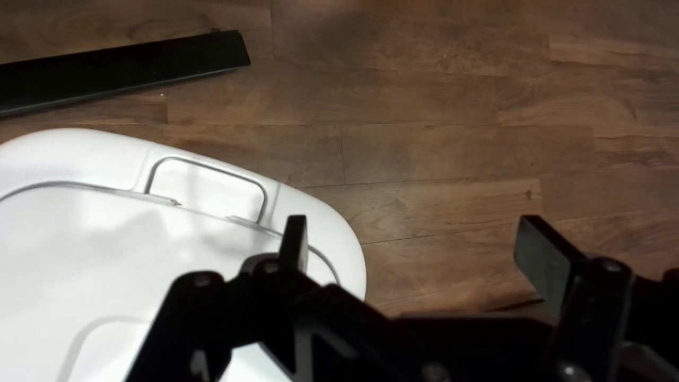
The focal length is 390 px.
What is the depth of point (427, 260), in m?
1.03
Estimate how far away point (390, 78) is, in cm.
103.2
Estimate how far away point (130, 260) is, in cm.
26.8
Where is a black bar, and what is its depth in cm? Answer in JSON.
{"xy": [121, 71], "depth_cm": 72.6}
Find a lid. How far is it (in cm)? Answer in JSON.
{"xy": [106, 249], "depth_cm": 26.3}
